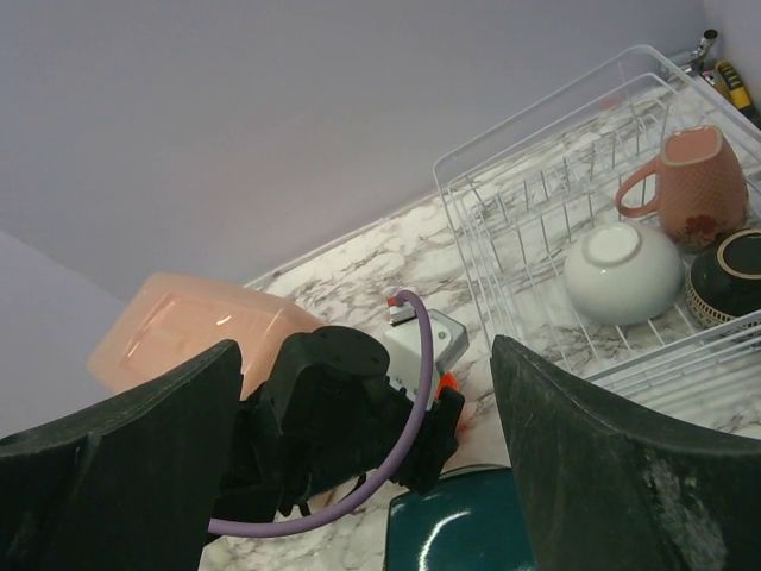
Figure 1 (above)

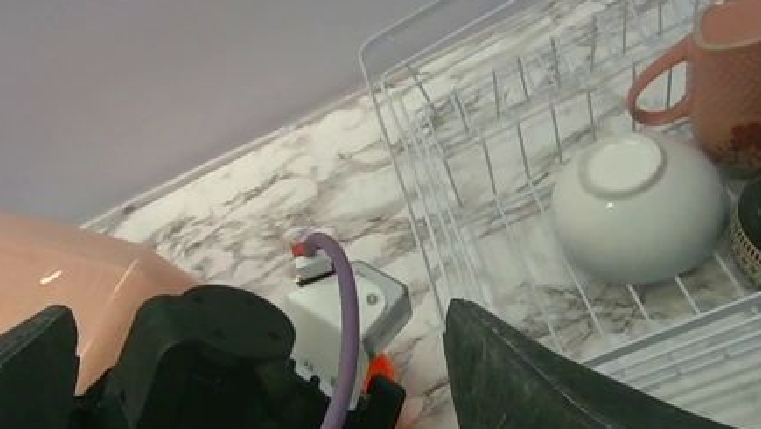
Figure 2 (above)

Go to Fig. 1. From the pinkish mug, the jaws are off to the left as seen in the photo.
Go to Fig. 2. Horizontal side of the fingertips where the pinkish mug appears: right
